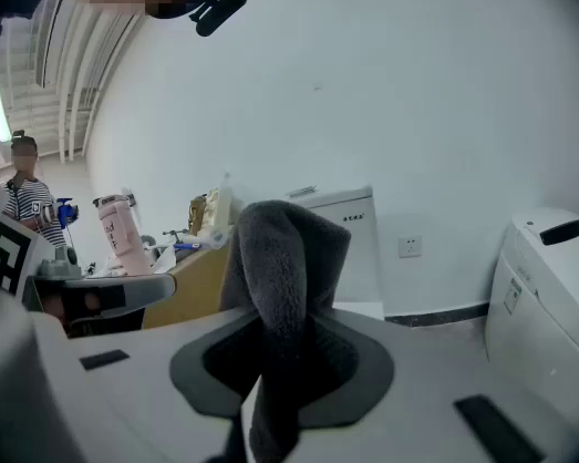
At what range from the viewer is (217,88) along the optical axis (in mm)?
573

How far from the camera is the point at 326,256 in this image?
0.352ft

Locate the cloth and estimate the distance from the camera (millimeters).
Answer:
[280, 274], 91 millimeters

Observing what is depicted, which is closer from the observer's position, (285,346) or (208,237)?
(285,346)

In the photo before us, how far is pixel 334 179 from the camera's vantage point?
549 mm

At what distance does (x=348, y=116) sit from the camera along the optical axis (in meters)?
0.458

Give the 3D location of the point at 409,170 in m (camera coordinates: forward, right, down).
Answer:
(0.446, 0.377, -0.189)

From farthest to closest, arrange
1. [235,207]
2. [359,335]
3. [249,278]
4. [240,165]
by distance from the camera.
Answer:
[235,207] → [240,165] → [249,278] → [359,335]

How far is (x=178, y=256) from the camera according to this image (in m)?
0.449

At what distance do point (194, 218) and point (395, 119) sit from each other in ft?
2.581

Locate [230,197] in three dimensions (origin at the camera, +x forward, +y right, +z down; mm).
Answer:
(657, -242, -139)

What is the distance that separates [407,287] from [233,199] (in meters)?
0.833

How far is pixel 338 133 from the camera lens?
489mm

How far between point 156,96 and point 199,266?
1.175 metres

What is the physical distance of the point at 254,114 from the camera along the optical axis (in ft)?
1.855

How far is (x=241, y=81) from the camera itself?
52.9cm

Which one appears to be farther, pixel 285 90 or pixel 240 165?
pixel 240 165

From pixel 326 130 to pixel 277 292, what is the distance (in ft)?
1.861
